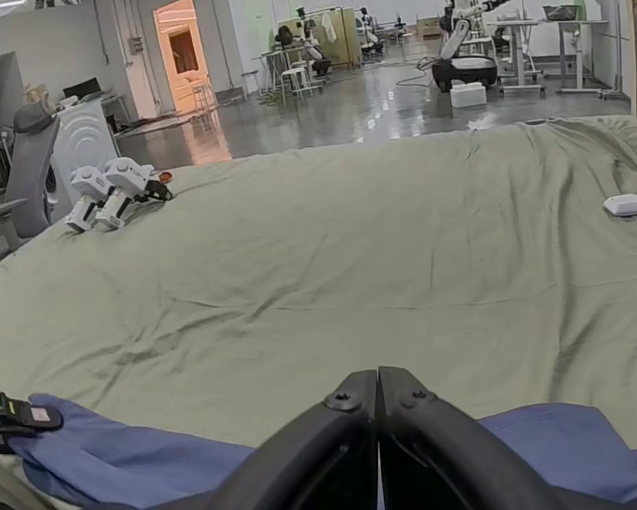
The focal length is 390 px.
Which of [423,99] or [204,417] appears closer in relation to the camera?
[204,417]

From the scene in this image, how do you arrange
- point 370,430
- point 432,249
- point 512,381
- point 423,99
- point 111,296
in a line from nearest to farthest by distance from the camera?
point 370,430 → point 512,381 → point 432,249 → point 111,296 → point 423,99

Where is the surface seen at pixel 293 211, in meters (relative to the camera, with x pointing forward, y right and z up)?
(0.838, -0.055, 0.092)

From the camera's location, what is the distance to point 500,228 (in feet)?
1.936

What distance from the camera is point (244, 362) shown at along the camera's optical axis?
484 millimetres

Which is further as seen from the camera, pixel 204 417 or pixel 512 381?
pixel 204 417

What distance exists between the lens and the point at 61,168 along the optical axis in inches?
92.98

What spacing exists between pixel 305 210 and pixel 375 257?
26.6 centimetres

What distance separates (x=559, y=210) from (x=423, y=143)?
1.768 feet

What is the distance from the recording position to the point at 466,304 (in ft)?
1.543

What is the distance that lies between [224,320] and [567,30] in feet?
14.030

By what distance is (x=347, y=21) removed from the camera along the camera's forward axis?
18.970 ft

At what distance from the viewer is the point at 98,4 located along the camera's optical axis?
5786 mm

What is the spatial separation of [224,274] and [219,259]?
63mm

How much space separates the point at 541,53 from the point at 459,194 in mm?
4671

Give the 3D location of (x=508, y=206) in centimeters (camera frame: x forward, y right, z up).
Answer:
(63.7, 33.9, 8.3)

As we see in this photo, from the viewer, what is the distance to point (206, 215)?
3.073ft

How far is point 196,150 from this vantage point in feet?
13.400

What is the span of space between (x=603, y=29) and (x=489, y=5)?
3.939ft

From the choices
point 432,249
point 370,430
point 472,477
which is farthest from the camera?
point 432,249

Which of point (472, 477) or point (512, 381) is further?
point (512, 381)

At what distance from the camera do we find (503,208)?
2.090ft

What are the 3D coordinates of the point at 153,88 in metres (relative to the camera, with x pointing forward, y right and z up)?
(6.928, -3.409, 3.164)
